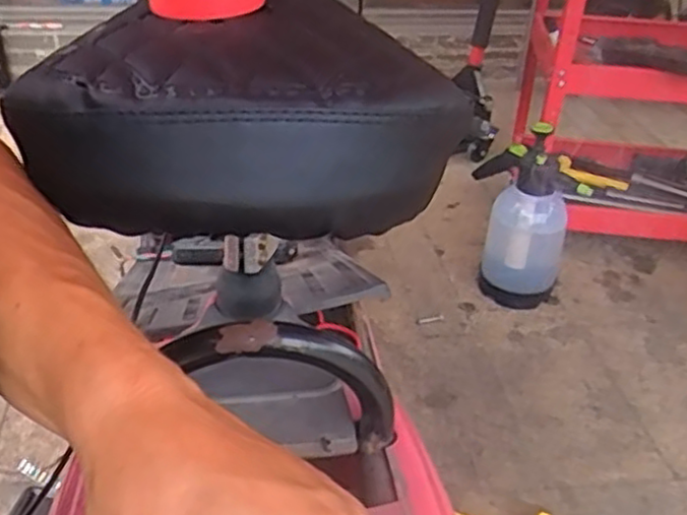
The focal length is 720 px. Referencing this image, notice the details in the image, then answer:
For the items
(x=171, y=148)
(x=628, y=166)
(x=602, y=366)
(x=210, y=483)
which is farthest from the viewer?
(x=628, y=166)

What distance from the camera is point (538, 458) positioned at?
1100 mm

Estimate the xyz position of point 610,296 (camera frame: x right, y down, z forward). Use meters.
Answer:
(0.535, 0.077, 1.454)

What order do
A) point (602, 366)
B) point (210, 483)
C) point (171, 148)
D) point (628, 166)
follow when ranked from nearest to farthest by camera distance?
point (210, 483) < point (171, 148) < point (602, 366) < point (628, 166)

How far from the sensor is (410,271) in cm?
144.3

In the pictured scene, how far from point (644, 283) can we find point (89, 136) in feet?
4.732

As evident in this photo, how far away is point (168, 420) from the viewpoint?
21.9 centimetres

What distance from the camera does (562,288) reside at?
4.741 feet

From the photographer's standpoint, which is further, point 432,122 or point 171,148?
point 432,122

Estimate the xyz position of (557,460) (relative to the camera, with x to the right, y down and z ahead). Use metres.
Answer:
(0.325, 0.308, 1.099)

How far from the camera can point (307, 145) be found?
285 millimetres

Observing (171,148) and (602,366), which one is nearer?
(171,148)

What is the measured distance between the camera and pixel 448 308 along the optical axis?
4.442 ft

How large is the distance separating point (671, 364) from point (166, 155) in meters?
1.244

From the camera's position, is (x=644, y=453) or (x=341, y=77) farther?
(x=644, y=453)

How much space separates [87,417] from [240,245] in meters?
0.209

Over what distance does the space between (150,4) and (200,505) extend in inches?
9.66

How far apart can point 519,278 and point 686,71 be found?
490mm

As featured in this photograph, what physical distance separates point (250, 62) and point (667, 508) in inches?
38.74

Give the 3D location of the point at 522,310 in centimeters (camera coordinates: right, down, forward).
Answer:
(34.4, 10.1, 138.7)

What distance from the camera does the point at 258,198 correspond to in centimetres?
28.5

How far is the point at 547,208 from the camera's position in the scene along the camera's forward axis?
132.6 cm

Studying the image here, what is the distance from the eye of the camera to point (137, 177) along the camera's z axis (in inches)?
11.14
